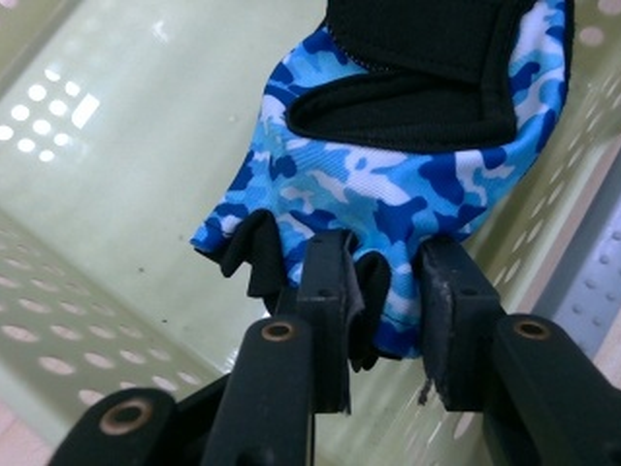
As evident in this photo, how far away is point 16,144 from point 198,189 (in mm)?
104

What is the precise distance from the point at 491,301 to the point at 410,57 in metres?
0.056

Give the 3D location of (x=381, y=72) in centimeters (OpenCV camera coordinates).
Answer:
(1.6, -3.6, 9.4)

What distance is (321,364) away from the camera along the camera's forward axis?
0.076m

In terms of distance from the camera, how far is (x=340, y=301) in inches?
2.96

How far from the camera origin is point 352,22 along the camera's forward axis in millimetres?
95

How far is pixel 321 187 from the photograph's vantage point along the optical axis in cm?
9.3

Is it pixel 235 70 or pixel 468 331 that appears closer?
pixel 468 331

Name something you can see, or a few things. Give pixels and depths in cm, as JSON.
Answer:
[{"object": "basket", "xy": [80, 195], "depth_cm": 20.6}, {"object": "glove", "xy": [391, 183], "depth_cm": 8.5}]

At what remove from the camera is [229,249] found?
0.119m

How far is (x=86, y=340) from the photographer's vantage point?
5.34 inches

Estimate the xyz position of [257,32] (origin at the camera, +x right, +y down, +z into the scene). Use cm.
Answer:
(-2.6, -10.0, 21.2)

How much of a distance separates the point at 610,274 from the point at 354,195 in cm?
5.4

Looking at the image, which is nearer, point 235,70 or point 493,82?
point 493,82

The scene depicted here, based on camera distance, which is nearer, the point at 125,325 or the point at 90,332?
the point at 90,332

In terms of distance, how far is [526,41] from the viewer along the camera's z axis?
3.39 inches

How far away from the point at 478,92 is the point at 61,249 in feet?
0.624

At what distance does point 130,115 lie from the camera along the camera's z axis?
0.700 ft
